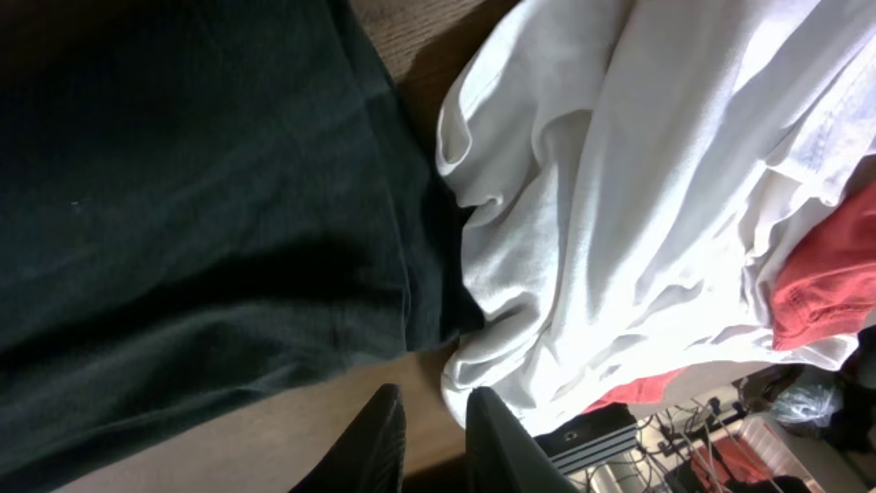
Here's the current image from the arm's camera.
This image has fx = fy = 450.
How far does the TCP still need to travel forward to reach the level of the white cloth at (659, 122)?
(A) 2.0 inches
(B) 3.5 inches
A
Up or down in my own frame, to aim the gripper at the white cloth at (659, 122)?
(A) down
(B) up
B
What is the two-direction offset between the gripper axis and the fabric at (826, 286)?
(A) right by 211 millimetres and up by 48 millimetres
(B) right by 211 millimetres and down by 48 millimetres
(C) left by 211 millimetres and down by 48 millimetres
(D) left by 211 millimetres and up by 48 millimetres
B
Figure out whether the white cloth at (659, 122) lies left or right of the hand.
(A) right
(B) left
A
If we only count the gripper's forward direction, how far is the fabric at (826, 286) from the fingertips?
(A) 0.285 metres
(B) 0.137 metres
B
